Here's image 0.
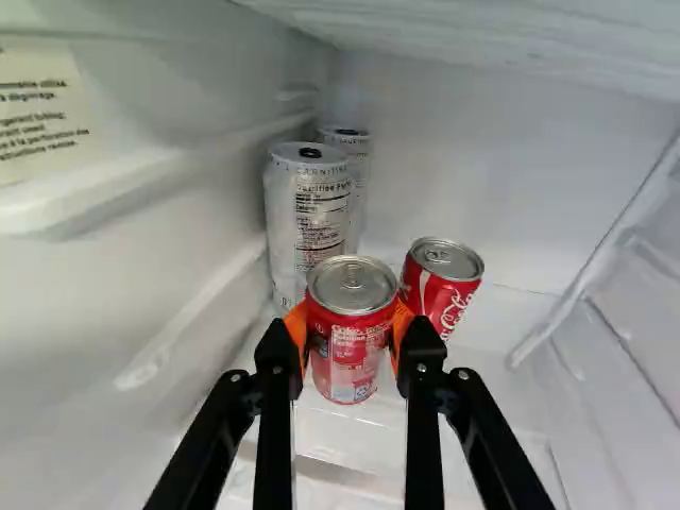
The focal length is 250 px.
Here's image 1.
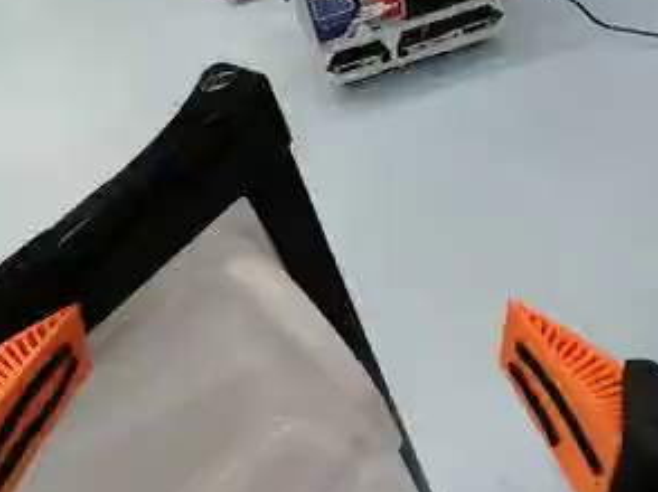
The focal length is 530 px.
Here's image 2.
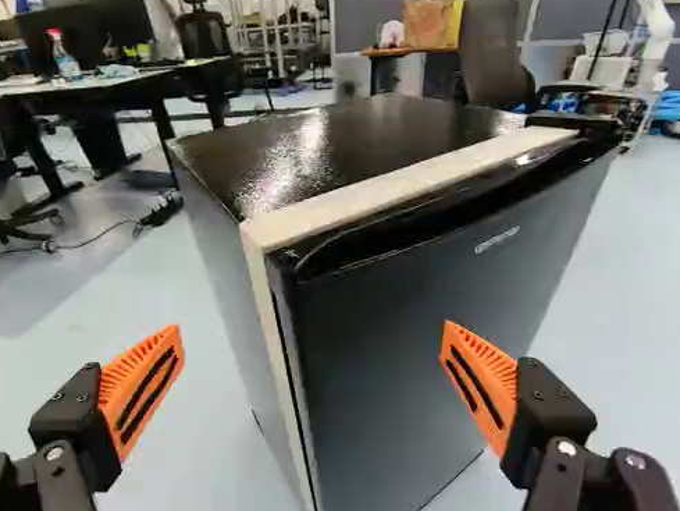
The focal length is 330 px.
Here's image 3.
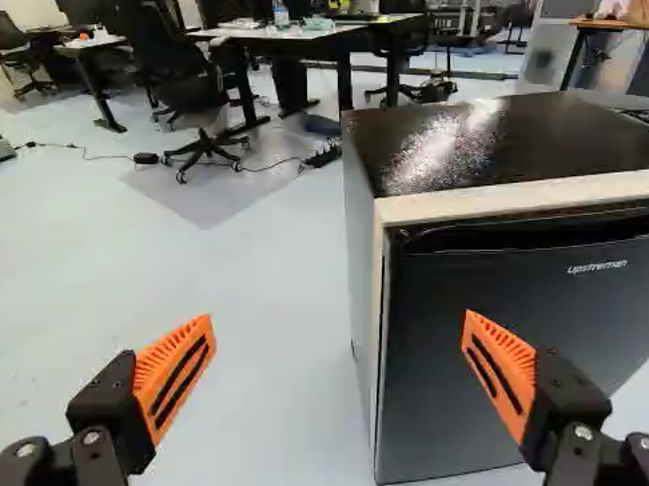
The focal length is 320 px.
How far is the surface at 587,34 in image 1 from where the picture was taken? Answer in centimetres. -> The surface at 587,34 in image 1 sits about 145.8 centimeters away.
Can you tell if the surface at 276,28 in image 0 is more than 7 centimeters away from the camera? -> yep
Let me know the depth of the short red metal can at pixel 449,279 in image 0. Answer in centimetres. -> The short red metal can at pixel 449,279 in image 0 sits about 17.1 centimeters away.
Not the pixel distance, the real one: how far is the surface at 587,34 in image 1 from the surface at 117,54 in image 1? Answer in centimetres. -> approx 181.7 centimeters
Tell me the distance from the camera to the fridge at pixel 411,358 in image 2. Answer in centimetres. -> Somewhere near 38.9 centimeters.
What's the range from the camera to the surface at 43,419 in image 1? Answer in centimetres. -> Depth: 15.5 centimeters.
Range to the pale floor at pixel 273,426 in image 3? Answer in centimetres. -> 92.6 centimeters or so.
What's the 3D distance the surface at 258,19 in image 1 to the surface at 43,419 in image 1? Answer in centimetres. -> Close to 215.2 centimeters.
